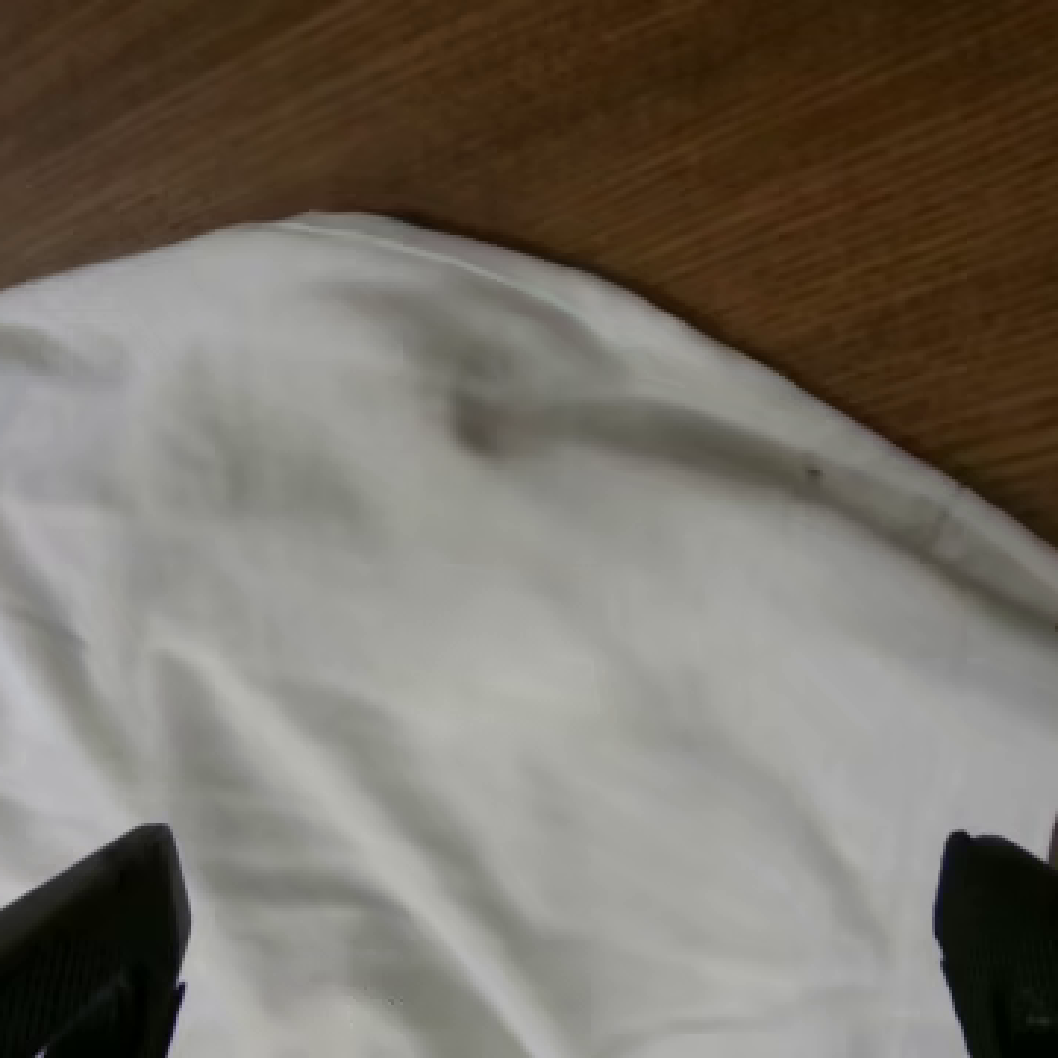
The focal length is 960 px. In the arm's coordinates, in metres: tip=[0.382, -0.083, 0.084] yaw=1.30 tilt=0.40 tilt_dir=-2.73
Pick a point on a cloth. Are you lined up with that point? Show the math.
Cloth: at (386, 589)
Spot straight below the gripper: (710, 649)
Gap right in the picture ≈ -0.070 m
Gap up in the picture ≈ 0.009 m
Picture right, in the arm's axes = (cos(yaw), sin(yaw)) = (cos(1.30), sin(1.30)) = (0.267, 0.964)
Picture up, in the arm's axes = (-sin(yaw), cos(yaw)) = (-0.964, 0.267)
Move = gap right × picture right + gap up × picture up = -0.070 × (0.267, 0.964) + 0.009 × (-0.964, 0.267) = (-0.027, -0.065) m
Goal = tip + move = (0.382, -0.083) + (-0.027, -0.065) = (0.355, -0.148) m
Length of the move = √((-0.027)² + (-0.065)²) = 0.070 m
Lined up (within 0.02 m)? 0.070 ≥ 0.02, so no
